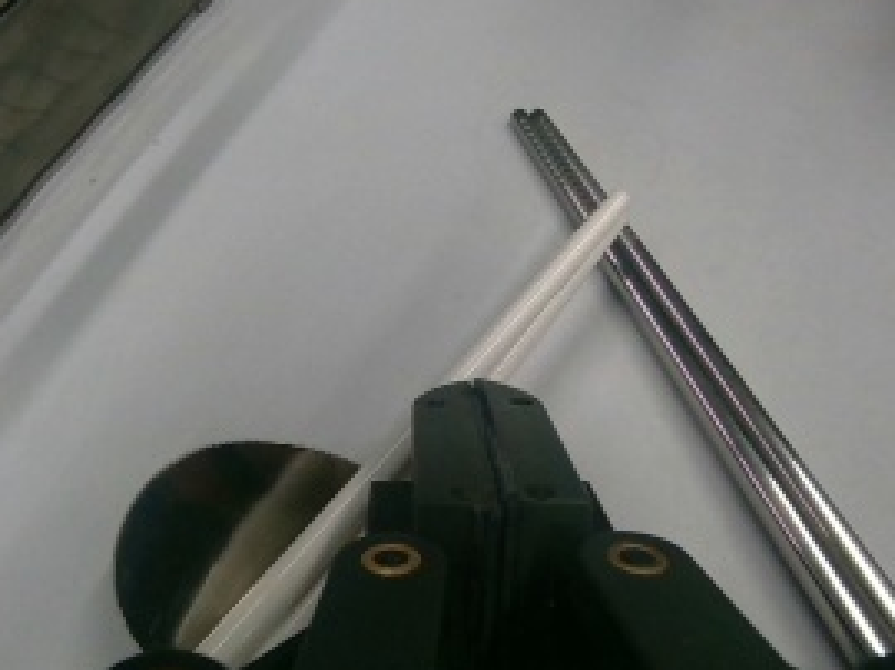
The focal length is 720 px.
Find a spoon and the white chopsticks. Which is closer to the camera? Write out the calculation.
Spoon: pixel (213, 509), depth: about 9.7 cm
White chopsticks: pixel (532, 296), depth: about 13.5 cm
Compare the depths: 9.7 < 13.5
Closer: spoon
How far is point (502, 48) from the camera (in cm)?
16.6
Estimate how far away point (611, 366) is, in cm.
12.8
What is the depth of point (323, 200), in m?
0.15
